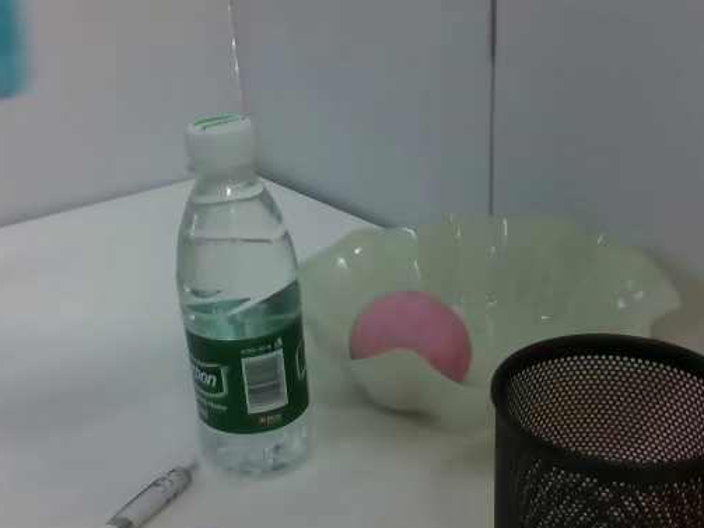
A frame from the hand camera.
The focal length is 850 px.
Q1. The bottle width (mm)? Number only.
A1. 57

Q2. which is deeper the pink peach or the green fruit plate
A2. green fruit plate

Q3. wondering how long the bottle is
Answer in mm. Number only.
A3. 182

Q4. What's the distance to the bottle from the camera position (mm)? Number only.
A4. 399

